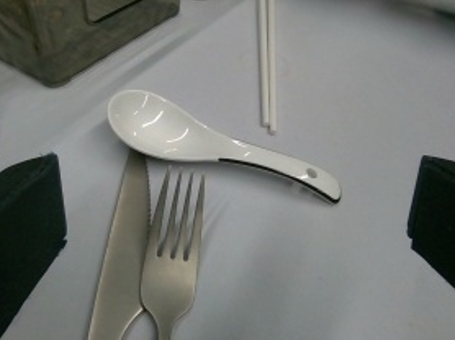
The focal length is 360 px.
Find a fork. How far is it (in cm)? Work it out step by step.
Position in the image: (172, 255)
Edge pixels: (145, 251), (197, 258)
Size in pixels = √((197 − 145)² + (258 − 251)²) = 52 px
Physical size ≈ 2.4 cm
Depth = focal length × physical size / size in pixels = 360 × 2.4 / 52 = 16.6 cm
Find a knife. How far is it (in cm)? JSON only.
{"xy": [117, 303], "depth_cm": 14.3}
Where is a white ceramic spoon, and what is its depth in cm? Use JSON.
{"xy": [149, 123], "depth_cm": 20.4}
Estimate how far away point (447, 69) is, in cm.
30.8
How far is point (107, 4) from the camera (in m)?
0.311
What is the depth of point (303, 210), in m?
0.188
